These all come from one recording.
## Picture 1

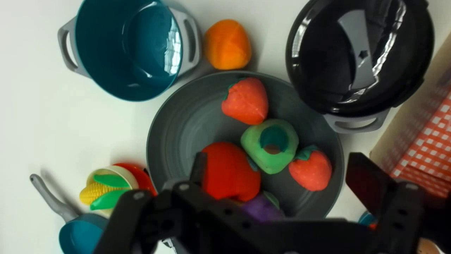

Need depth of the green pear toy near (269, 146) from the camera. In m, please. Roughly 0.254 metres
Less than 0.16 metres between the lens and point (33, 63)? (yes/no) No
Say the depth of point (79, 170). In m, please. Roughly 0.427 metres
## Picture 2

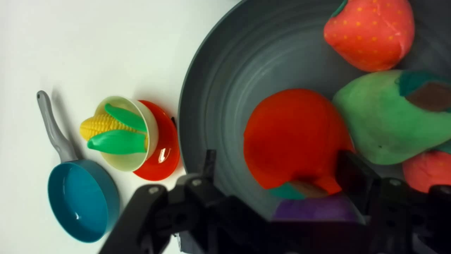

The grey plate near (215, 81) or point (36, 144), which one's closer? The grey plate near (215, 81)
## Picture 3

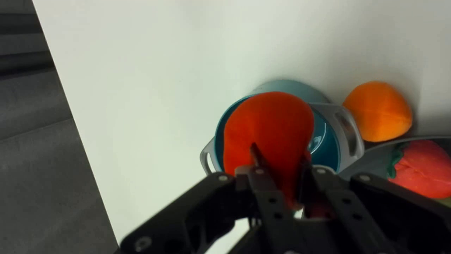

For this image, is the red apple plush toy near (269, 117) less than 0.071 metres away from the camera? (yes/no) No
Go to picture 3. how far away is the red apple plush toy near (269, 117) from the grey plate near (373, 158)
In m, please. Roughly 0.164 metres
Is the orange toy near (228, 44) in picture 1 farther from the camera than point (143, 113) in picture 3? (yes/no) No
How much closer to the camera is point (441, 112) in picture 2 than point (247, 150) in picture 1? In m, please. 0.178 metres
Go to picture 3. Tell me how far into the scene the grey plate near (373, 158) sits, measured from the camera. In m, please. Roughly 0.267 metres
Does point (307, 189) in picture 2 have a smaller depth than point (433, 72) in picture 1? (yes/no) Yes
